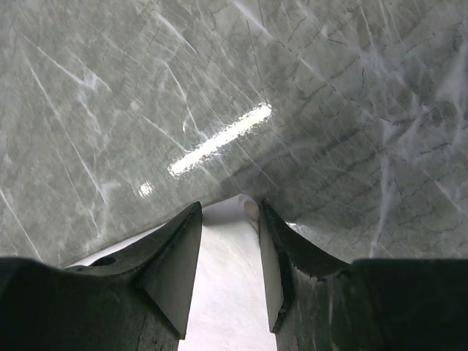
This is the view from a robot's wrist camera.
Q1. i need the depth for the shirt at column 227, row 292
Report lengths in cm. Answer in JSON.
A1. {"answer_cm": 18.3}

